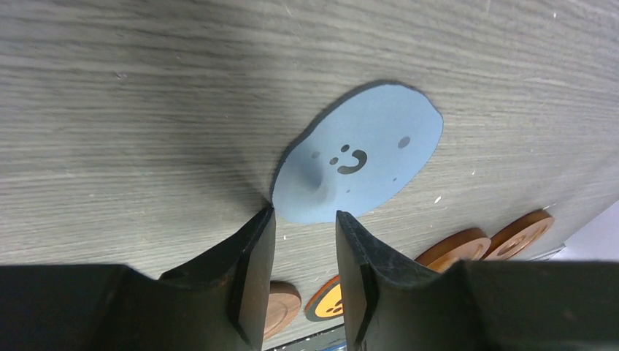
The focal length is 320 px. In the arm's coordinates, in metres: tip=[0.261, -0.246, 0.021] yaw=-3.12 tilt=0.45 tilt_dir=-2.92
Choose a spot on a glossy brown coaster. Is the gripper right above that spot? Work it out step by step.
Glossy brown coaster: at (285, 297)
Where the gripper would land: (297, 206)
Offset right in the picture ≈ -0.012 m
Offset up in the picture ≈ -0.087 m
Picture right, in the arm's axes = (cos(yaw), sin(yaw)) = (cos(-3.12), sin(-3.12)) = (-1.000, -0.022)
Picture up, in the arm's axes = (-sin(yaw), cos(yaw)) = (0.022, -1.000)
Move = offset right × picture right + offset up × picture up = -0.012 × (-1.000, -0.022) + (-0.087) × (0.022, -1.000) = (0.010, 0.087) m
New position = tip + move = (0.261, -0.246) + (0.010, 0.087) = (0.271, -0.159) m
Length of the move = √(0.010² + 0.087²) = 0.088 m
Lined up (within 0.02 m)? 0.088 ≥ 0.02, so no
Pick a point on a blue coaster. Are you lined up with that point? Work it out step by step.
Blue coaster: at (362, 150)
Where the gripper would land: (297, 206)
Offset right in the picture ≈ 0.032 m
Offset up in the picture ≈ 0.025 m
Picture right, in the arm's axes = (cos(yaw), sin(yaw)) = (cos(-3.12), sin(-3.12)) = (-1.000, -0.022)
Picture up, in the arm's axes = (-sin(yaw), cos(yaw)) = (0.022, -1.000)
Move = offset right × picture right + offset up × picture up = 0.032 × (-1.000, -0.022) + 0.025 × (0.022, -1.000) = (-0.031, -0.026) m
New position = tip + move = (0.261, -0.246) + (-0.031, -0.026) = (0.230, -0.272) m
Length of the move = √((-0.031)² + (-0.026)²) = 0.040 m
Lined up (within 0.02 m)? 0.040 ≥ 0.02, so no
